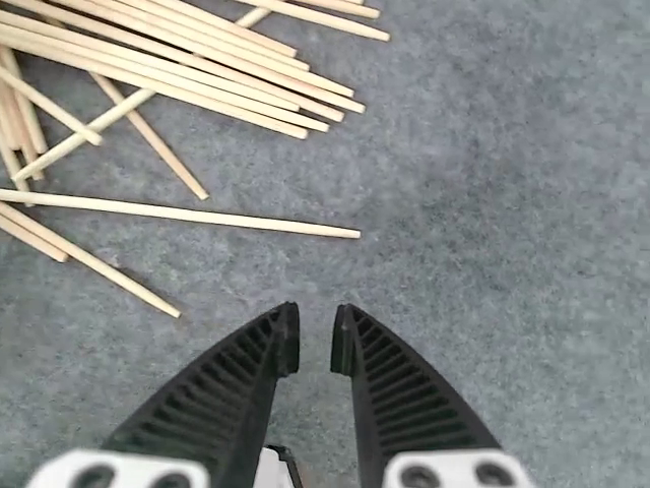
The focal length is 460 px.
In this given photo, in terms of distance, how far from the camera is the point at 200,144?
250mm

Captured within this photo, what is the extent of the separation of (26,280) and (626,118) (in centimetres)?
35.7

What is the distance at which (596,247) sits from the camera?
11.18 inches

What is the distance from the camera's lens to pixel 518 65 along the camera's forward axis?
27.1cm

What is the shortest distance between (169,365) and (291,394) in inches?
2.77

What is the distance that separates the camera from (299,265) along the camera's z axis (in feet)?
0.854

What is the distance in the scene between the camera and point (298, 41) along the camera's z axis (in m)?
0.254

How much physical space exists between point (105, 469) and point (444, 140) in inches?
9.45

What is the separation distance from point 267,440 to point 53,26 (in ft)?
0.815

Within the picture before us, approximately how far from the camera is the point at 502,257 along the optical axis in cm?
27.6

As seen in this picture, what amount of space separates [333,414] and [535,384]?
126 millimetres

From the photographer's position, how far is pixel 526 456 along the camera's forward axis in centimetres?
28.6

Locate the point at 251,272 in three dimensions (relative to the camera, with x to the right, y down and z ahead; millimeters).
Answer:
(-47, 16, 257)

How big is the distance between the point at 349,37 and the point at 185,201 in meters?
0.130

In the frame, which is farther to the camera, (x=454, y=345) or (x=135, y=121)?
(x=454, y=345)

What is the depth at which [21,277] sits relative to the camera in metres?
0.241

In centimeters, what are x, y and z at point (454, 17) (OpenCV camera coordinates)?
(6.9, -13.1, 26.6)

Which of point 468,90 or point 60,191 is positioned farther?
point 468,90

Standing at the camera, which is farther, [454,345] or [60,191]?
[454,345]

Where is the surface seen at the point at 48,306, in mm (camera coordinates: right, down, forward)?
(-152, 33, 244)

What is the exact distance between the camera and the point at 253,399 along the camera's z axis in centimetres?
9.7
